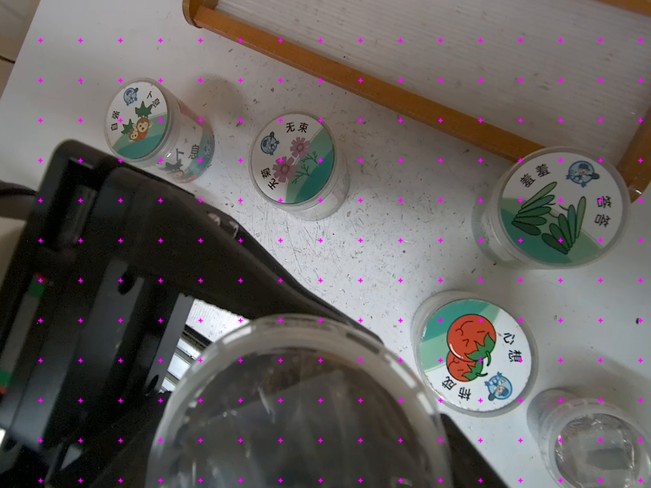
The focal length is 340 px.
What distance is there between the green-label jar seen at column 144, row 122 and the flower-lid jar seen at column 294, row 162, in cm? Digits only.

17.0

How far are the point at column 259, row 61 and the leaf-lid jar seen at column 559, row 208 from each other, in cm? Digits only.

34.4

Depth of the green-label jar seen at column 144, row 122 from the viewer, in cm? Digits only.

33.6

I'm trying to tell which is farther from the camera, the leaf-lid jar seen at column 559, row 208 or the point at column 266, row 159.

point at column 266, row 159

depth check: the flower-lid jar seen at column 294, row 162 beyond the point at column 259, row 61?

no

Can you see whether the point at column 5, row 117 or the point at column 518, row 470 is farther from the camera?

point at column 5, row 117

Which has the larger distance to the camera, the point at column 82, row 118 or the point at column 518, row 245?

point at column 82, row 118

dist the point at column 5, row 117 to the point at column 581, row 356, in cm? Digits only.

78.6

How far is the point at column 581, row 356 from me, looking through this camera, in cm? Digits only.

33.3

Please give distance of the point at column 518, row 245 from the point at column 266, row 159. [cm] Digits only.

21.2

